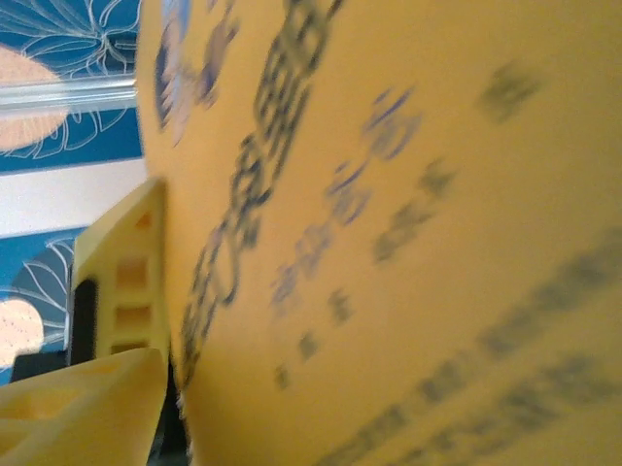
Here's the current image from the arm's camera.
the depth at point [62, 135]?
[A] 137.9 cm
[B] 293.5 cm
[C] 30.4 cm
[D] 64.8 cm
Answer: D
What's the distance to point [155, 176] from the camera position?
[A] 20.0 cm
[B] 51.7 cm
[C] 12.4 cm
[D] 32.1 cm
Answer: C
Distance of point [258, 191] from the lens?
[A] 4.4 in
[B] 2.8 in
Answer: B
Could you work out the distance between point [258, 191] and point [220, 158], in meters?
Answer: 0.019 m.
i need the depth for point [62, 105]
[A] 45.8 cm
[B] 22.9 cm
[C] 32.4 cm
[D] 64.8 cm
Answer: D
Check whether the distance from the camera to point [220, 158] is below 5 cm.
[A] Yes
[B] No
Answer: B
